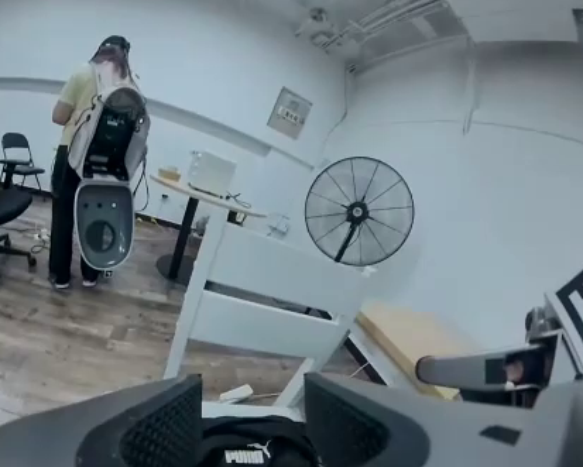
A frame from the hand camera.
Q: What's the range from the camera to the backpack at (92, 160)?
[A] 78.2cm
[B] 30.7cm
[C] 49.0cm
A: A
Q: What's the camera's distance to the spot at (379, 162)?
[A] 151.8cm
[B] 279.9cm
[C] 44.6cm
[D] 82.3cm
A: A
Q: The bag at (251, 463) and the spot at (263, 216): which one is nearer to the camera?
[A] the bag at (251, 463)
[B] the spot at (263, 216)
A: A
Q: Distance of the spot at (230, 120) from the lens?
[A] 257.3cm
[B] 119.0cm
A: A
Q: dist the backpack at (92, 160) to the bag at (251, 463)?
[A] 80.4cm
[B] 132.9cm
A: B
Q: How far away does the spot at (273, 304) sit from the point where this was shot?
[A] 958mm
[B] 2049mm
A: B
